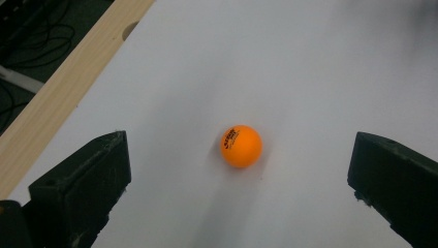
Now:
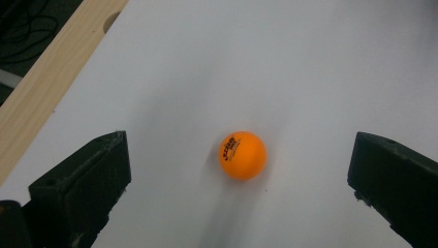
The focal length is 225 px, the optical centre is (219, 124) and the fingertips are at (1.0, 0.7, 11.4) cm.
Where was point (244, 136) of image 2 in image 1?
[243, 129]
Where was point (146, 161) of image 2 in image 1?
[153, 152]
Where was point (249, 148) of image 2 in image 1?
[247, 139]
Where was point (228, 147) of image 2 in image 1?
[229, 137]
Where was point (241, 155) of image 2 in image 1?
[240, 145]
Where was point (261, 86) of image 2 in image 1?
[262, 88]
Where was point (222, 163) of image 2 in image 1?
[223, 151]
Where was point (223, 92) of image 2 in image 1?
[227, 92]
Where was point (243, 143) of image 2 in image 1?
[241, 134]
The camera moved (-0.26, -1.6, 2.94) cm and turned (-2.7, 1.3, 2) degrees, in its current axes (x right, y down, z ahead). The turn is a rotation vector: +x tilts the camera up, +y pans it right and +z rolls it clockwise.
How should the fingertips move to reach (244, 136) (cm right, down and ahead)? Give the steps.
Match in image 1: (243, 129)
Lens distortion: small
Without the rotation = (243, 129) rotated by (2.7, -1.3, -2) degrees = (238, 118)
Disparity in y = 118 - 136 = -18 px
Pixels from centre = 118 - 124 = -6 px
Depth = (focal length * move down - pixels from centre * move ahead) / disparity = (225 * (-1.6) - (-6) * 2.94) / (-18) = (-360 - (-17.64)) / (-18) = -342.36 / (-18) = 19.0 cm
Right of the camera = (x - centre x) * depth / focal length = (244 - 219) * 19.0 / 225 = 2.1 cm
Down from the camera = (y - centre y) * depth / focal length = (136 - 124) * 19.0 / 225 = 1.0 cm
From the fingertips = (right, down, depth) - fingertips = (2.1, 1.0, 19.0) - (1.0, 0.7, 11.4) = (1.1, 0.3, 7.6) cm
Is that point where the fingertips would close? no
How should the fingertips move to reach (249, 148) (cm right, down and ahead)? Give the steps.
Match in image 1: (247, 139)
Lens distortion: small
Without the rotation = (247, 139) rotated by (2.7, -1.3, -2) degrees = (242, 127)
Disparity in y = 127 - 148 = -21 px
Pixels from centre = 127 - 124 = 3 px
Depth = (focal length * move down - pixels from centre * move ahead) / disparity = (225 * (-1.6) - 3 * 2.94) / (-21) = (-360 - 8.82) / (-21) = -368.82 / (-21) = 17.6 cm
Right of the camera = (x - centre x) * depth / focal length = (249 - 219) * 17.6 / 225 = 2.3 cm
Down from the camera = (y - centre y) * depth / focal length = (148 - 124) * 17.6 / 225 = 1.9 cm
From the fingertips = (right, down, depth) - fingertips = (2.3, 1.9, 17.6) - (1.0, 0.7, 11.4) = (1.3, 1.2, 6.2) cm
Is that point where the fingertips would close? no
